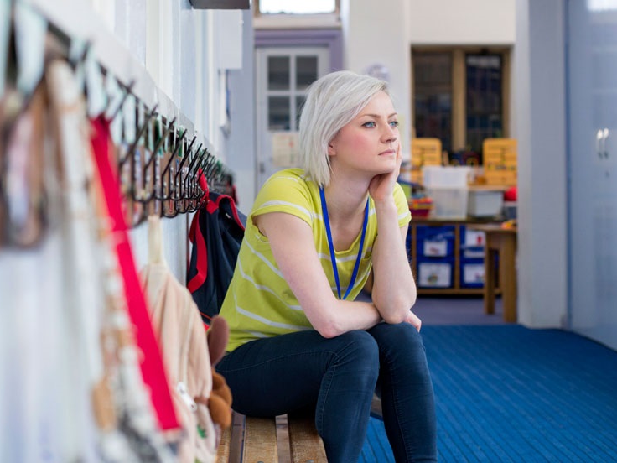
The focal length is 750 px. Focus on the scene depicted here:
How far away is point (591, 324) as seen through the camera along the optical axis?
14.9ft

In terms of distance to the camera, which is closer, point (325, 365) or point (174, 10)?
point (325, 365)

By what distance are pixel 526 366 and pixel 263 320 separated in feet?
7.91

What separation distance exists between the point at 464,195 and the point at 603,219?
8.71 feet

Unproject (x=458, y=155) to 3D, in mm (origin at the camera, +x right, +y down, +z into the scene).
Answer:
(1553, -789, 7896)

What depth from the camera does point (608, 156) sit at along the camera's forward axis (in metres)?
4.23

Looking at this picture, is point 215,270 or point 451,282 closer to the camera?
point 215,270

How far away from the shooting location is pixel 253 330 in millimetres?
1693

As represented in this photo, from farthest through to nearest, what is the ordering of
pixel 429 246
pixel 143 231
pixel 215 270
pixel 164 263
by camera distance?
1. pixel 429 246
2. pixel 215 270
3. pixel 143 231
4. pixel 164 263

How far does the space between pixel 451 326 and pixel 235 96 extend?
2.35 m

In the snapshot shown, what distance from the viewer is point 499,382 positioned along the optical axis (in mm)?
3430

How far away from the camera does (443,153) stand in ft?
26.5

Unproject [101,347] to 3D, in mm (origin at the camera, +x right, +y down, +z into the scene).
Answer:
(-168, 94, 603)

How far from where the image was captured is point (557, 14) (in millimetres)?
4946

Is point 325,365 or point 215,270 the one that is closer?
point 325,365

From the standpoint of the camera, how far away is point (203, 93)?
3.16 meters

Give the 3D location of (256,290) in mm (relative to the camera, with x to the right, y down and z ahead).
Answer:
(-119, 135, 1708)

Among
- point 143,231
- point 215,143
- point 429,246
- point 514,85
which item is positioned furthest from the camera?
point 514,85

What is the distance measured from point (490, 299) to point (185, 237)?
3.73 metres

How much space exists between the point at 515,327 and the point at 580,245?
27.2 inches

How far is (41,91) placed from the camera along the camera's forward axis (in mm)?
654

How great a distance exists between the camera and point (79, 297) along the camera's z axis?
583 millimetres

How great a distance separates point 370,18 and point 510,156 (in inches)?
76.5
